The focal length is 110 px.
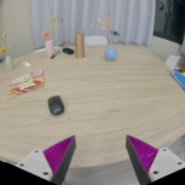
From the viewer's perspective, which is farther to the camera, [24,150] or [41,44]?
[41,44]

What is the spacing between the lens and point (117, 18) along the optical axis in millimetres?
1065

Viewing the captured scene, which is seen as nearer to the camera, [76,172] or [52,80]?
[52,80]

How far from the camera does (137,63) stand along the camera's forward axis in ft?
2.38

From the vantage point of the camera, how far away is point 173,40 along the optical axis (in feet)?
4.73

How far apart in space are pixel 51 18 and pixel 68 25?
0.857 feet

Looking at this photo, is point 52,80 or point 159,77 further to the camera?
point 159,77

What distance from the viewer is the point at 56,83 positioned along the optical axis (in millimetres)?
529

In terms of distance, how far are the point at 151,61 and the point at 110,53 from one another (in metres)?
0.42

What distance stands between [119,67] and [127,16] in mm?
977

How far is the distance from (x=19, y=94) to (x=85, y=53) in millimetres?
581

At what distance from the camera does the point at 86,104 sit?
43.0 cm

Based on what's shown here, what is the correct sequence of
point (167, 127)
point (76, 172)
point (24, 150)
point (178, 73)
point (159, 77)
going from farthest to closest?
point (178, 73) → point (76, 172) → point (159, 77) → point (167, 127) → point (24, 150)

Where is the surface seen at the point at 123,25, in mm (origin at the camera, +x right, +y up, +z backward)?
(407, 923, -1197)

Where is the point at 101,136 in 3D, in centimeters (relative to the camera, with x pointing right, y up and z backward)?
(2.6, -14.3, -32.8)

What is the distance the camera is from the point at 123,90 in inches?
19.60

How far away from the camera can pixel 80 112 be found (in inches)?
15.70

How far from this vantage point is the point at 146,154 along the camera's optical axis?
0.294 feet

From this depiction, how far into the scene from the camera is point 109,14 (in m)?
1.07

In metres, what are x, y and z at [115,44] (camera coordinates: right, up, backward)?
(0.333, 0.736, -1.458)

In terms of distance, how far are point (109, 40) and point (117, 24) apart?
28.4cm

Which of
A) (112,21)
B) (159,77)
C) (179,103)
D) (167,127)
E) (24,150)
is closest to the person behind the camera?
(24,150)

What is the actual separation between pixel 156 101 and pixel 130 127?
219 mm
